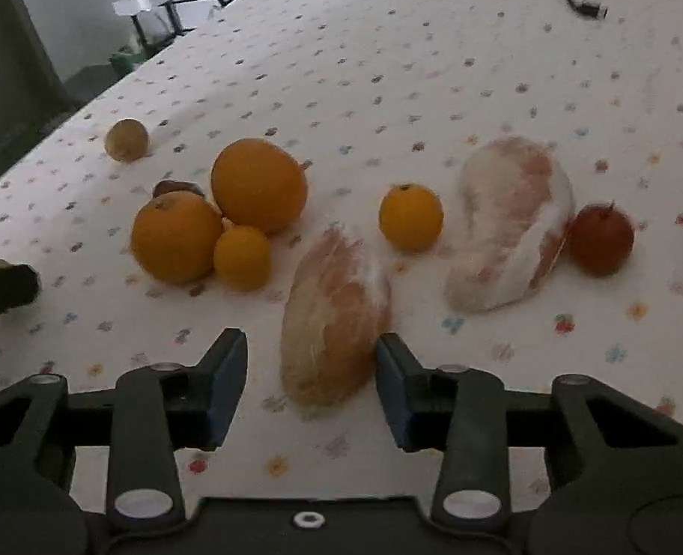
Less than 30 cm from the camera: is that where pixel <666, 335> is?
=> Yep.
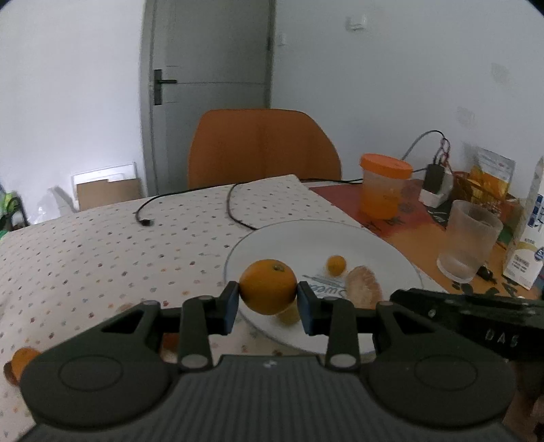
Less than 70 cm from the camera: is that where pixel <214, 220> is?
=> Yep.
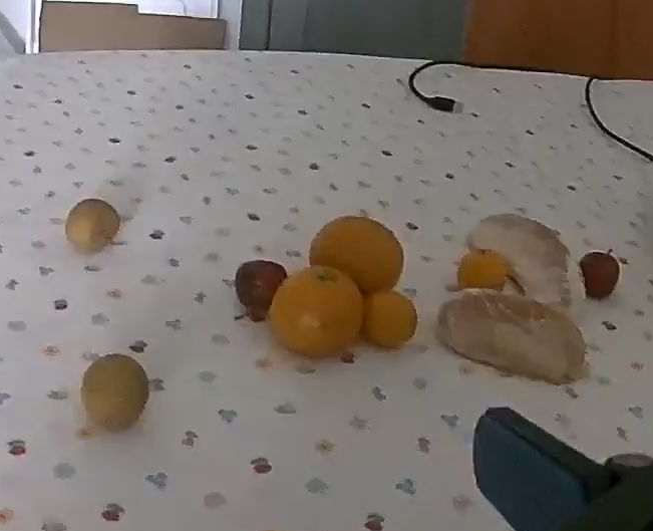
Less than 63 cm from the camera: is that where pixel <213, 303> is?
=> Yep.
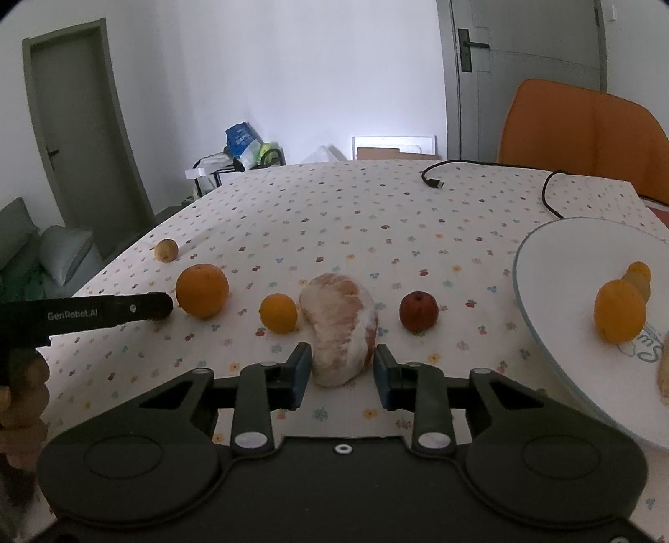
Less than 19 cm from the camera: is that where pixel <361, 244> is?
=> Nope.
